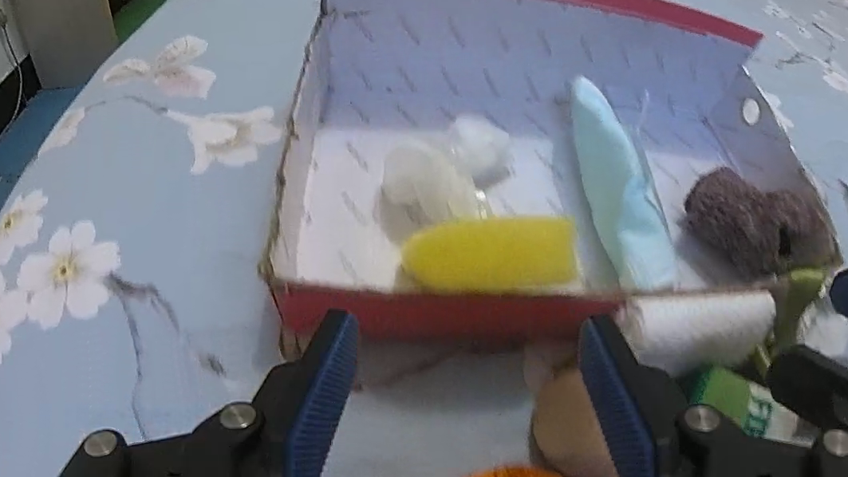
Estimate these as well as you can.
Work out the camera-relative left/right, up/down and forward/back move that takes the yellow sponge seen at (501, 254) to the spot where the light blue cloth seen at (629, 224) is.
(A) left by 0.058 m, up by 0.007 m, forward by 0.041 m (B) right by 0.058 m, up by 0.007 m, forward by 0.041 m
(B)

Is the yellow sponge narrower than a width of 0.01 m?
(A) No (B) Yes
(A)

